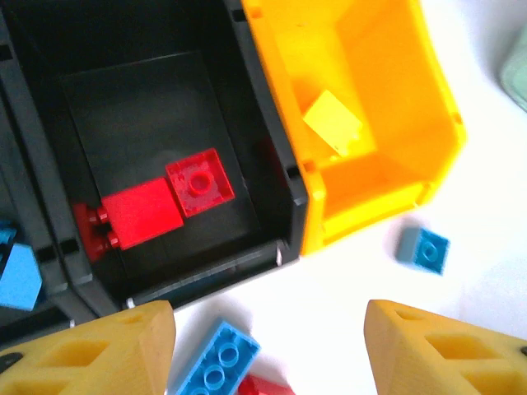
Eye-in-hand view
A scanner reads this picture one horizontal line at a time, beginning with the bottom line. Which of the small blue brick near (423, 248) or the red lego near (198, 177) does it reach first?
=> The small blue brick.
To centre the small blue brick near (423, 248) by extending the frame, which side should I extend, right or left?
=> Right.
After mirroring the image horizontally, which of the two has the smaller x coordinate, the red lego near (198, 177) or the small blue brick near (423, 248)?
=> The small blue brick.
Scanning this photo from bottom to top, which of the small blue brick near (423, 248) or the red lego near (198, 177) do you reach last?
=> The red lego.
